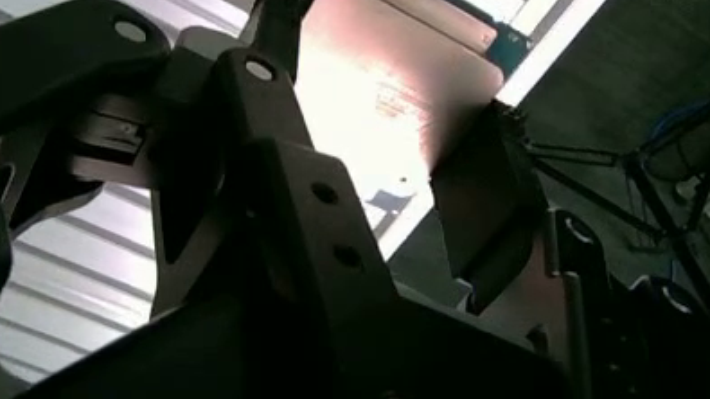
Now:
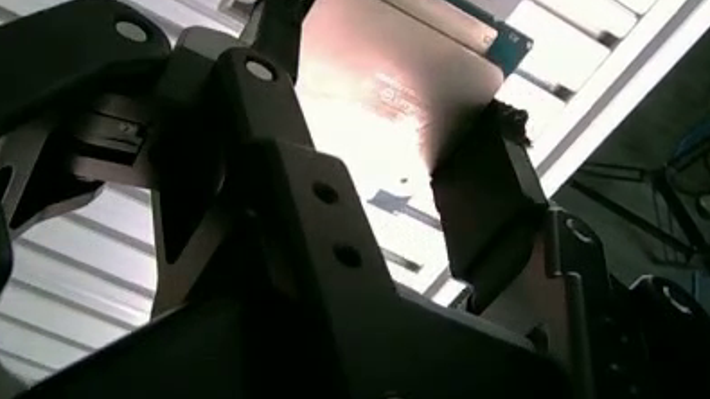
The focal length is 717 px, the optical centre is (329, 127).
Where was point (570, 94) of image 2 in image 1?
hidden
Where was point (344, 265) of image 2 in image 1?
on the gripper
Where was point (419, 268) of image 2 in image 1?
hidden
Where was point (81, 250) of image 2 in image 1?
out of view
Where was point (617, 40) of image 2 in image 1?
out of view
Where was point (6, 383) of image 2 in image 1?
on the gripper
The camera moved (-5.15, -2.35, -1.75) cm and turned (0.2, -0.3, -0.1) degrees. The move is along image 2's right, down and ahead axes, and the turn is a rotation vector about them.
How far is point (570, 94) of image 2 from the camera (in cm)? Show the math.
Same point in image 1: hidden, so can't triangulate
Depth ≈ 42.1 cm
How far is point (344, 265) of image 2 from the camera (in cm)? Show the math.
Same point in image 1: it moves with the camera, so can't triangulate
Depth ≈ 7.9 cm
